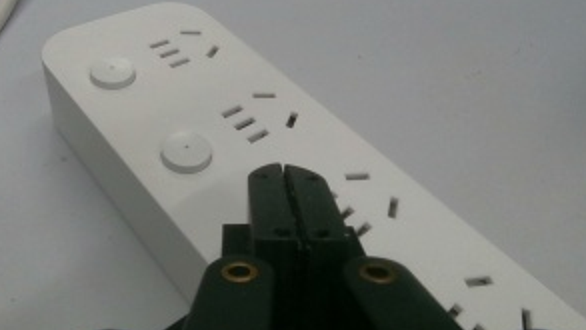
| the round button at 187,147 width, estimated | 1.4 centimeters. |
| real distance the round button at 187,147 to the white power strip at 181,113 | 1.6 centimeters. |
